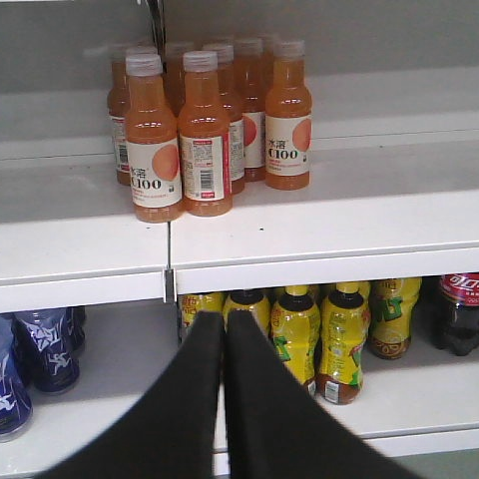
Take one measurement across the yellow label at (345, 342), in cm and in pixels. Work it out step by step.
True size ≈ 5.4 cm
Endpoints: (322, 340), (362, 344)
Apparent size = √((362 - 322)² + (344 - 340)²) = 40 px
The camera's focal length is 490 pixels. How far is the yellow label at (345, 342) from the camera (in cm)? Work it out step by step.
Depth = focal length × true size / apparent size = 490 × 5.4 / 40 = 66.2 cm
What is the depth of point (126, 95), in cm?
66.3
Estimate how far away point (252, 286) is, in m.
0.54
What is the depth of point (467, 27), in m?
0.79
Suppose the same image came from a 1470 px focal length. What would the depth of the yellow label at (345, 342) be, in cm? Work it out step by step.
Depth = focal length × true size / apparent size = 1470 × 5.4 / 40 = 198.5 cm
